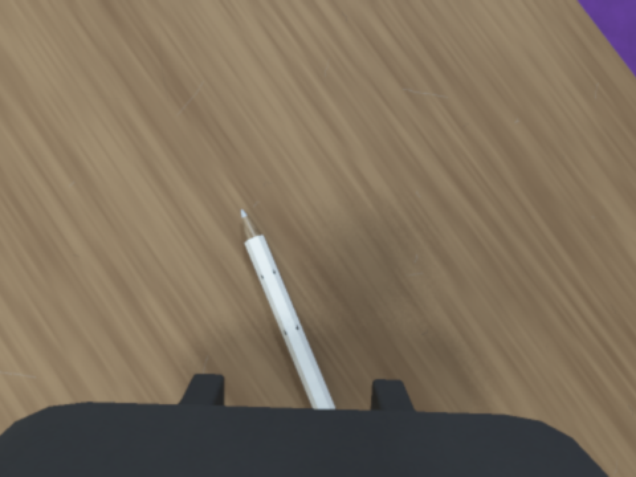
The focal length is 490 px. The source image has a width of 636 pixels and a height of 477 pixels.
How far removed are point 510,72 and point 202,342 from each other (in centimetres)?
19.5

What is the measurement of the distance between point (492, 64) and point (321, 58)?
83mm

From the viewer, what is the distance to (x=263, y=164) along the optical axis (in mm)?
227

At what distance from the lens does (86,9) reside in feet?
0.754

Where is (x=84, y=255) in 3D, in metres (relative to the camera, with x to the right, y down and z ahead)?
(-0.106, 0.008, 0.219)

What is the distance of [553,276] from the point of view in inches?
9.01

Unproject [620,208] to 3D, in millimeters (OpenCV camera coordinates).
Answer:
(144, -14, 234)

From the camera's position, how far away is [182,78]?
0.229 meters

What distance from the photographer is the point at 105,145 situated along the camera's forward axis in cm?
22.4

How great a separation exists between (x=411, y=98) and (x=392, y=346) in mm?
117

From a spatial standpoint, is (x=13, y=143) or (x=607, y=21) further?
(x=607, y=21)

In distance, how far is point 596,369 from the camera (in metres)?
0.226

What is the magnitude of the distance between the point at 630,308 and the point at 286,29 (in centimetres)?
20.9

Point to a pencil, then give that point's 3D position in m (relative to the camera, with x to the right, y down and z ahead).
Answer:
(286, 317), at (-0.014, 0.034, 0.212)

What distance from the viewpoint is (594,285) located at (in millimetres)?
229

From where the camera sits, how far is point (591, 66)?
240mm
